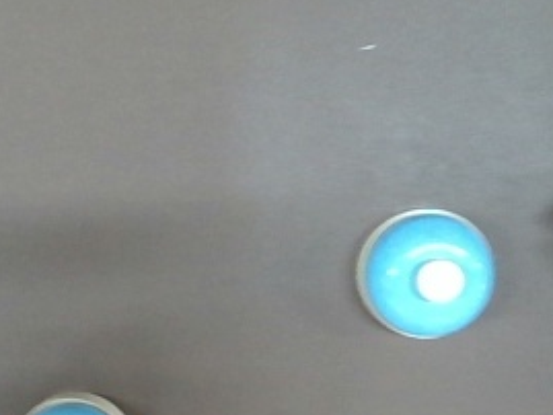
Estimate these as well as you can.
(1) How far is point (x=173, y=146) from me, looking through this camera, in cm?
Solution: About 40.2 cm from the camera.
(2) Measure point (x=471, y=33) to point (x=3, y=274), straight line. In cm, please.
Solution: Just about 26.3 cm.
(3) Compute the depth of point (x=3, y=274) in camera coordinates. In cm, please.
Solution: That's 40.1 cm.
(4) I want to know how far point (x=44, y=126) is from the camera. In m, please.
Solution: Roughly 0.400 m from the viewpoint.
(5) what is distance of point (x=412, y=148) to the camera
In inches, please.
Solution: Around 15.9 in.
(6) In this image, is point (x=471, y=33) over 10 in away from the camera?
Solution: yes
